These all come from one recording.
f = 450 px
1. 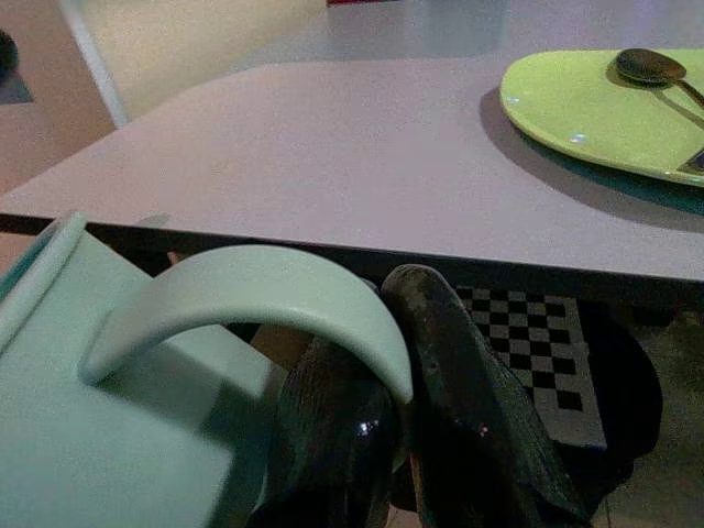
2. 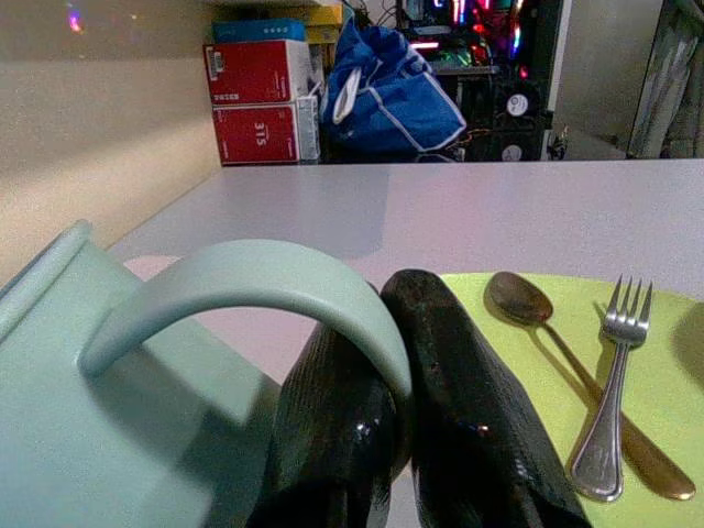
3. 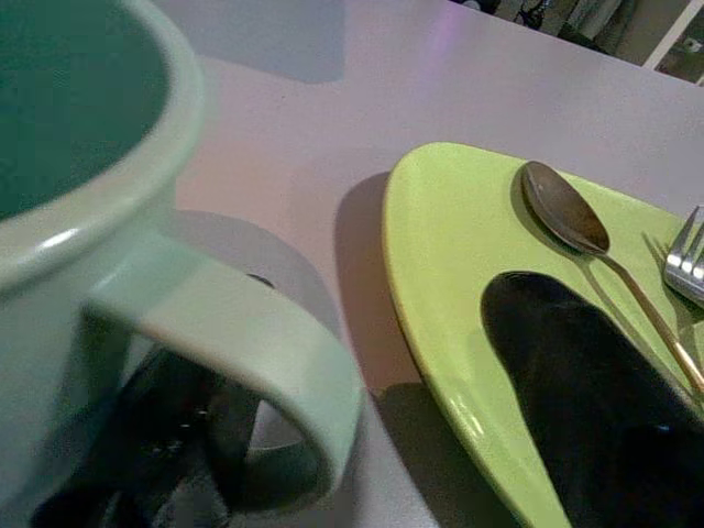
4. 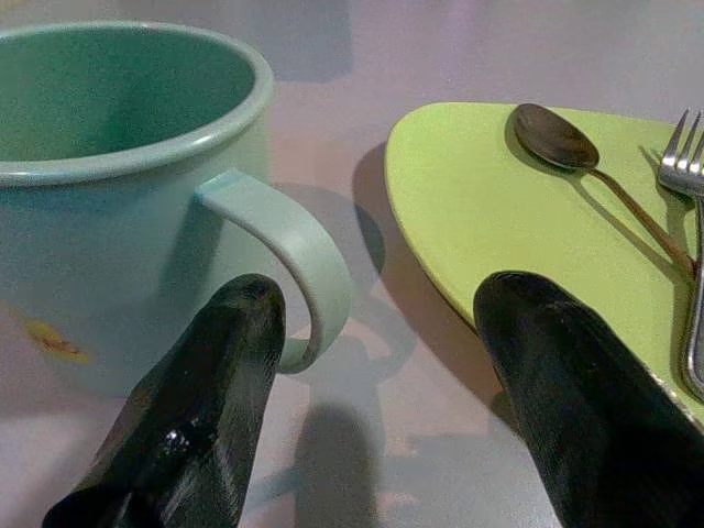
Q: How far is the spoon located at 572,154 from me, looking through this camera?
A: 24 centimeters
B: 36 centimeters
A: A
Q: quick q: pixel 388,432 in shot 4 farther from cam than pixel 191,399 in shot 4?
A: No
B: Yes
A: B
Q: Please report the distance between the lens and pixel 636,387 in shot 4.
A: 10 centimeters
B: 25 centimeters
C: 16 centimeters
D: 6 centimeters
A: D
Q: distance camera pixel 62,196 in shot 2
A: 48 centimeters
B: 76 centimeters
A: A
